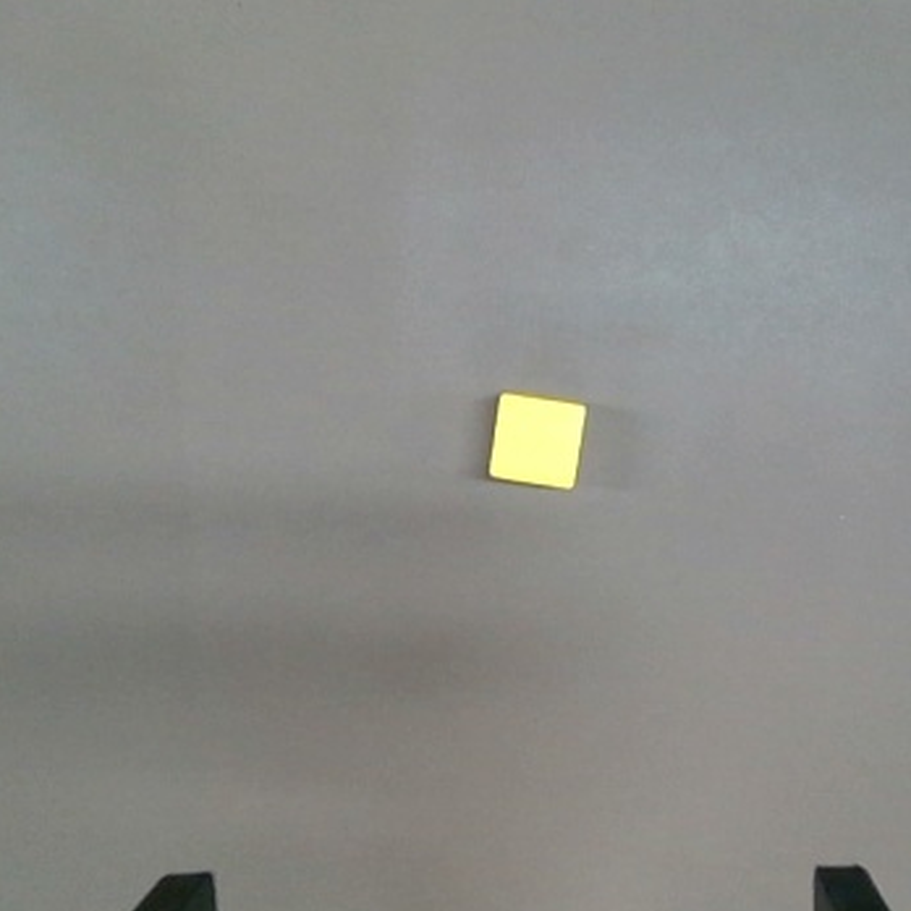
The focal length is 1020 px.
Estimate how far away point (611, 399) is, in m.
0.629
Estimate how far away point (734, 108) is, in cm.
60.2
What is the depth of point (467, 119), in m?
0.602
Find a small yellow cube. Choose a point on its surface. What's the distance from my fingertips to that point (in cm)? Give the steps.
Where the fingertips would meet: at (518, 888), depth ≈ 16.4 cm
Small yellow cube: at (540, 430), depth ≈ 58.4 cm
Forward = object depth - fingertip depth = 58.4 - 16.4 = 42.0 cm
Right of the fingertips ≈ -1.5 cm
Down from the fingertips ≈ -11.1 cm
Straight-line distance = sqrt(forward^2 + right^2 + down^2) = sqrt(42.0^2 + (-1.5)^2 + (-11.1)^2) = 43.5 cm
